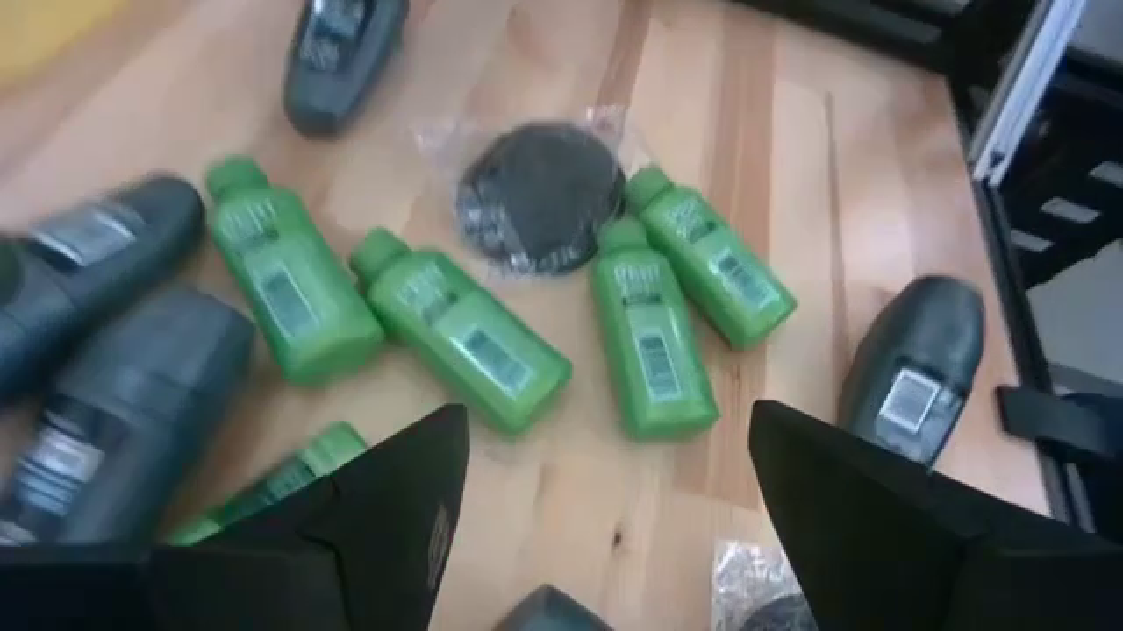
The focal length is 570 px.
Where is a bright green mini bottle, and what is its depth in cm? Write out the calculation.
Position in the image: (734, 290)
Edges: (635, 174), (770, 330)
Apparent size = √((770 − 635)² + (330 − 174)²) = 206 px
True size ≈ 9.9 cm
Distance from the camera = focal length × true size / apparent size = 570 × 9.9 / 206 = 27.4 cm
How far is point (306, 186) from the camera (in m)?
0.261
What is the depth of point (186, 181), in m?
0.229
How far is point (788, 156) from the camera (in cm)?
35.0
